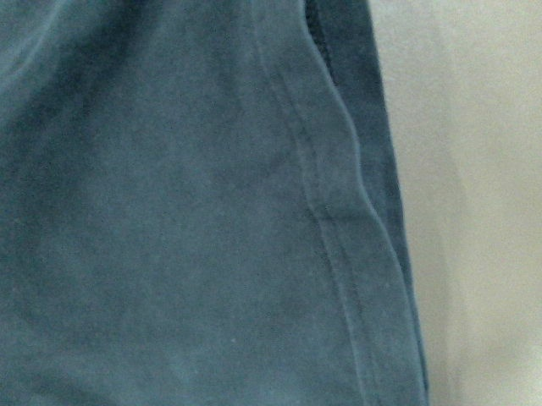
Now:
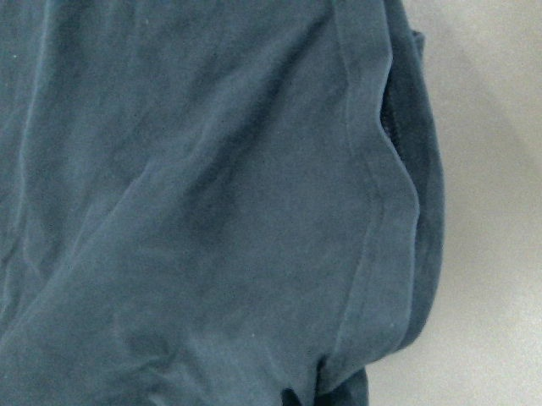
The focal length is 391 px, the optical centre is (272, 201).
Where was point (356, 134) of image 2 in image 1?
[265, 37]
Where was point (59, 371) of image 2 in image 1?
out of view
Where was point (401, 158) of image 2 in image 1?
[331, 75]
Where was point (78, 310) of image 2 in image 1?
out of view
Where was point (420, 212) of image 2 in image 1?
[357, 158]
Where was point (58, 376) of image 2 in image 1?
out of view
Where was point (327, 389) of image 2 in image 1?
out of view
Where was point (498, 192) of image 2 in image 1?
[467, 137]
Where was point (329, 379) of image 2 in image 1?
out of view
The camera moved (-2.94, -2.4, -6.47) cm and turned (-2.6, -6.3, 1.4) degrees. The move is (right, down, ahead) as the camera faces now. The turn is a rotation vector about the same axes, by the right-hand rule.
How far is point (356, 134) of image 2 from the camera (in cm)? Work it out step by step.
Match in image 1: (265, 37)
Lens distortion: small
Without the rotation = (265, 37) rotated by (2.6, 6.3, -1.4) degrees = (304, 15)
Shift in y = 15 − 134 = -119 px
Pixels from centre = 15 − 201 = -186 px
Depth = (focal length × move down − pixels from centre × move ahead) / shift = (391 × (-2.4) − (-186) × (-6.47)) / (-119) = (-938.4 − 1203.42) / (-119) = -2141.82 / (-119) = 18.0 cm
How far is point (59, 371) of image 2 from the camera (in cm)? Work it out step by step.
Match in image 1: out of view, so can't triangulate
Depth ≈ 23.2 cm
